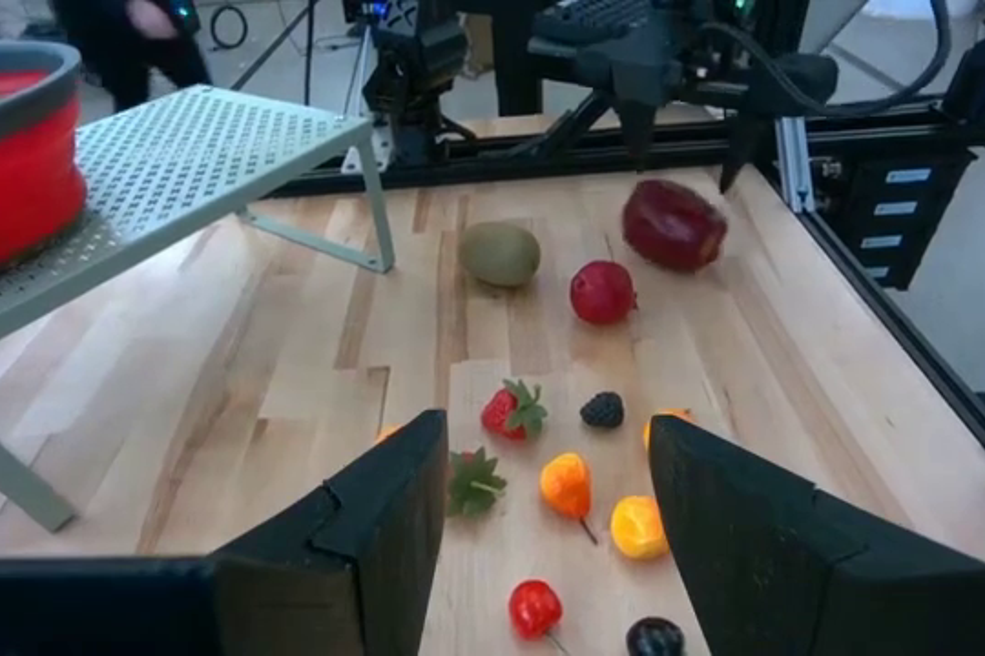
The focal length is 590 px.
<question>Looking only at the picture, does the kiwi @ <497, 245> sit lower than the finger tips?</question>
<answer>No.</answer>
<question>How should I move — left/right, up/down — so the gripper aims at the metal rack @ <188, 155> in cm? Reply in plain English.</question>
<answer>Correction is 22.4 cm to the left and 3.3 cm up.</answer>
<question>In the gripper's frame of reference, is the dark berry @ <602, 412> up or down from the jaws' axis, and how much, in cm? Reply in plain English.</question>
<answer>The gripper's vertical error to the dark berry @ <602, 412>, expressed in its own frame, is 11.5 cm down.</answer>
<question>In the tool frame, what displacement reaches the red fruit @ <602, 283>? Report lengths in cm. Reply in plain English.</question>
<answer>Measured from the fingertips in the end effector's frame, the red fruit @ <602, 283> lies 6.6 cm to the right, 5.6 cm down and 31.7 cm forward.</answer>
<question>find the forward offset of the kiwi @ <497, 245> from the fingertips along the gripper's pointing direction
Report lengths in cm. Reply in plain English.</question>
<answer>About 37.1 cm along the axis.</answer>
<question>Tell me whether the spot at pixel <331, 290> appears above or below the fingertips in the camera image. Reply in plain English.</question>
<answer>In the camera image, the spot at pixel <331, 290> is above the fingertips.</answer>
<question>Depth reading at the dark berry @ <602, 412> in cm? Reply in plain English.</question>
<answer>About 36.5 cm from the camera.</answer>
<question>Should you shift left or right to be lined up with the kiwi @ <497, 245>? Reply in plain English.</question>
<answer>Hmm, left.</answer>
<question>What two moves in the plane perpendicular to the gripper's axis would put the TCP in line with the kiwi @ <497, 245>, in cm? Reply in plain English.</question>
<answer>To line the gripper up with the kiwi @ <497, 245> in its own frame, it should move 1.1 cm to the left and 3.9 cm down.</answer>
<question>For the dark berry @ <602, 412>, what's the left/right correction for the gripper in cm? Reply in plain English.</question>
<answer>5.5 cm to the right, more or less.</answer>
